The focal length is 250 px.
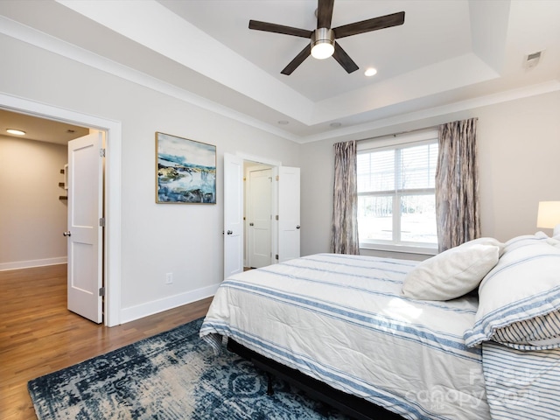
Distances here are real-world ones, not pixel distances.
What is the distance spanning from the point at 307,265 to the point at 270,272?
408mm

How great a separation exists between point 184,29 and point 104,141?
4.67ft

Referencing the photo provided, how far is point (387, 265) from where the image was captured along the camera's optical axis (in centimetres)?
224

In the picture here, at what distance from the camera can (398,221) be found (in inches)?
162

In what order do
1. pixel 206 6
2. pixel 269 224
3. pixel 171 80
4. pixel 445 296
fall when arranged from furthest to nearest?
1. pixel 269 224
2. pixel 171 80
3. pixel 206 6
4. pixel 445 296

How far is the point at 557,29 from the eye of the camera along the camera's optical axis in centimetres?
211

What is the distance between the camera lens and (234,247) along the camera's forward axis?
12.5 ft

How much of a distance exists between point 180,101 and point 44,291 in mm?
3414

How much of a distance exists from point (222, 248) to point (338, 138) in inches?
114

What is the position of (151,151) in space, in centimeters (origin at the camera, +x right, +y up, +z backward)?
(-150, 68, -297)

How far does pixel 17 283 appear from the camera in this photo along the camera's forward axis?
409 centimetres

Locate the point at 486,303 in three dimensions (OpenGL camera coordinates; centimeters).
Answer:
(83, -38, -103)

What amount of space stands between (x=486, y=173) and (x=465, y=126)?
0.70 metres

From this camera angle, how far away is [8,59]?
6.82 ft

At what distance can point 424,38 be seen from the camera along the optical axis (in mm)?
2783

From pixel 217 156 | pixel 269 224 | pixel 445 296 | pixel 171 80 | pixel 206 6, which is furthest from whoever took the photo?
pixel 269 224

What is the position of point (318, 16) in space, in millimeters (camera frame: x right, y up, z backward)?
(313, 1592, -2084)

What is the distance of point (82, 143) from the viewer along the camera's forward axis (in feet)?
9.59

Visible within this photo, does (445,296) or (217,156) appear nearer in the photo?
(445,296)

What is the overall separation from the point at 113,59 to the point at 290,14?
184cm

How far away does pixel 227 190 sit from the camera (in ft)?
12.1

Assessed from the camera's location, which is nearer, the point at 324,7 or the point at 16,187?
the point at 324,7

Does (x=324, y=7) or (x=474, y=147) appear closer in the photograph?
(x=324, y=7)
